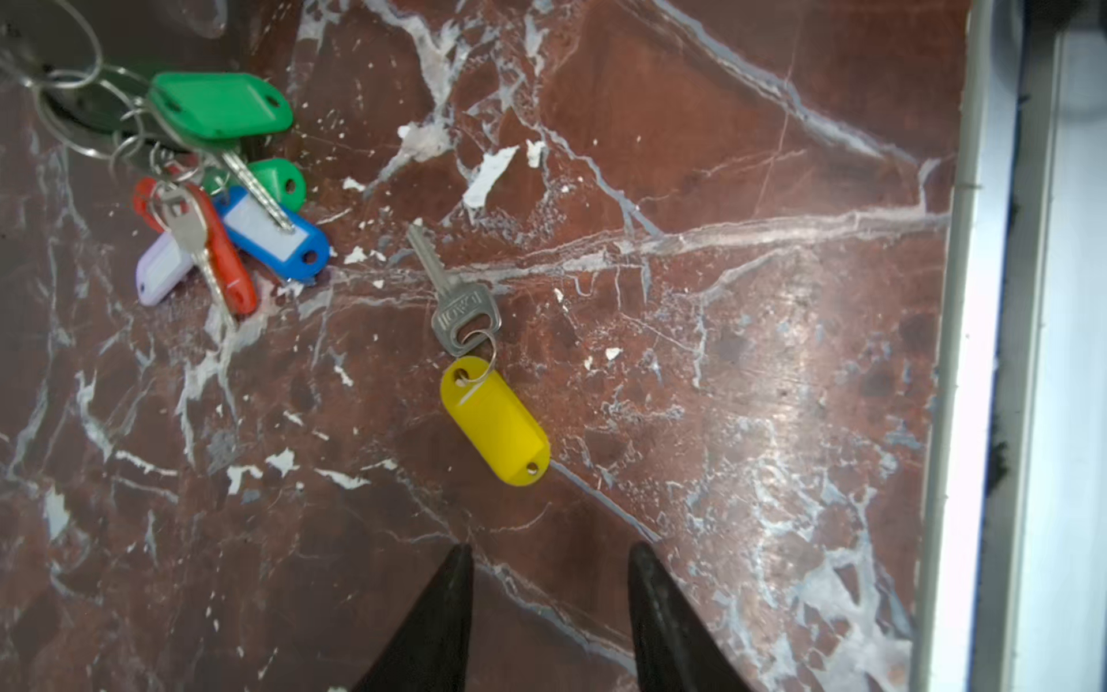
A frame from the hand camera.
Query: Tapping the blue tag at (297, 253) on its right edge sends it which way, away from the centre or toward the centre of the image?
Result: Away from the centre
Query: Rotating the image by a full turn, which half holds the blue tag at (297, 253), right or left?
Result: Left
Query: After a quarter turn clockwise of the image, which of the blue tag at (297, 253) or the yellow tag at (501, 428) lies closer to the right edge?
Result: The blue tag
